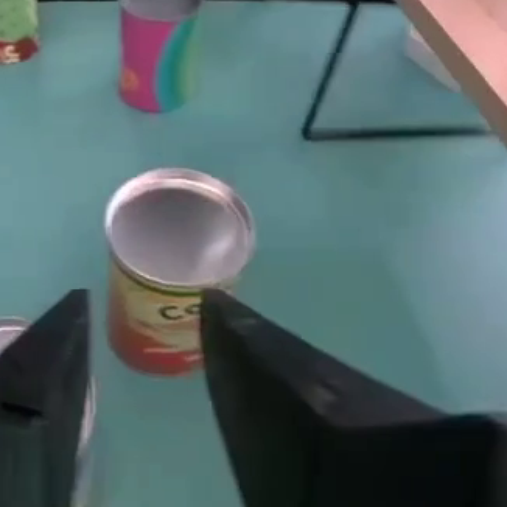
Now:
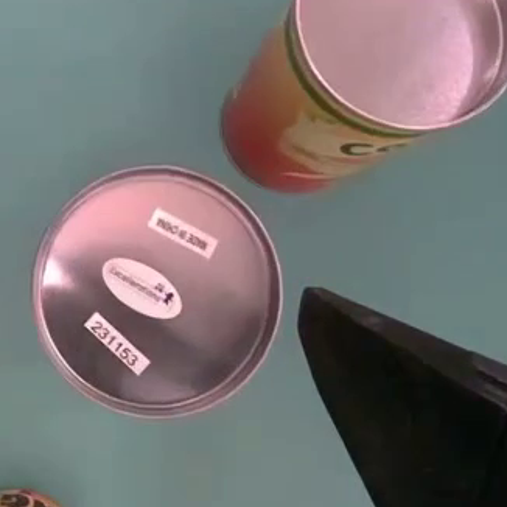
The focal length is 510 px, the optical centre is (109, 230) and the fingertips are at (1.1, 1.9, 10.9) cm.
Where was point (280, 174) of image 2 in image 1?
[144, 352]
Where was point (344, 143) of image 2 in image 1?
[158, 308]
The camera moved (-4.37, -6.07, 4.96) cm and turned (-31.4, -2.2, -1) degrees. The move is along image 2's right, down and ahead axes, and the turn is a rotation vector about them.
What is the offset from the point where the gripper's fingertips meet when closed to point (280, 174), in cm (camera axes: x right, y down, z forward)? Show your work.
Same point in image 1: (144, 352)
Lens distortion: small
Without the rotation = (144, 352) rotated by (31.4, 2.2, 1) degrees = (166, 66)
Parallax in x = 166 − 280 = -114 px
Pixels from centre = 166 − 109 = 57 px
Depth = (focal length × move right − pixels from centre × move ahead) ÷ parallax = (510 × (-4.37) − 57 × 4.96) ÷ (-114) = (-2228.7 − 282.72) ÷ (-114) = -2511.42 ÷ (-114) = 22.0 cm
Right of the camera = (x − centre x) × depth ÷ focal length = (280 − 109) × 22.0 ÷ 510 = 7.4 cm
Down from the camera = (y − centre y) × depth ÷ focal length = (174 − 230) × 22.0 ÷ 510 = -2.4 cm
From the fingertips = (right, down, depth) − fingertips = (7.4, -2.4, 22.0) − (1.1, 1.9, 10.9) = (6.3, -4.3, 11.1) cm
Would the fingertips close on that exact spot? no
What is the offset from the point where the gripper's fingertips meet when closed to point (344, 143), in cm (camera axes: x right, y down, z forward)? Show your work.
Same point in image 1: (158, 308)
Lens distortion: small
Without the rotation = (158, 308) rotated by (31.4, 2.2, 1) degrees = (184, 17)
Parallax in x = 184 − 344 = -160 px
Pixels from centre = 184 − 109 = 75 px
Depth = (focal length × move right − pixels from centre × move ahead) ÷ parallax = (510 × (-4.37) − 75 × 4.96) ÷ (-160) = (-2228.7 − 372) ÷ (-160) = -2600.7 ÷ (-160) = 16.3 cm
Right of the camera = (x − centre x) × depth ÷ focal length = (344 − 109) × 16.3 ÷ 510 = 7.5 cm
Down from the camera = (y − centre y) × depth ÷ focal length = (143 − 230) × 16.3 ÷ 510 = -2.8 cm
From the fingertips = (right, down, depth) − fingertips = (7.5, -2.8, 16.3) − (1.1, 1.9, 10.9) = (6.4, -4.7, 5.4) cm
Would the fingertips close on that exact spot? no
